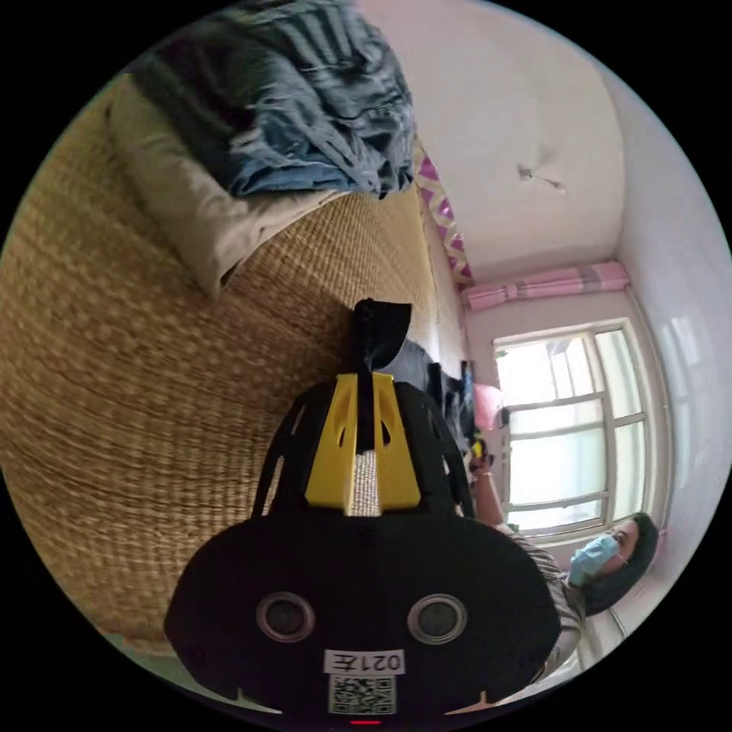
depth of the spot at (512, 500) (cm): 148.6
camera range to the spot at (228, 517) (cm): 9.0
far object the spot at (500, 230) vs the spot at (316, 335): spot at (500, 230)
the spot at (207, 276) z-depth (cm): 9.0
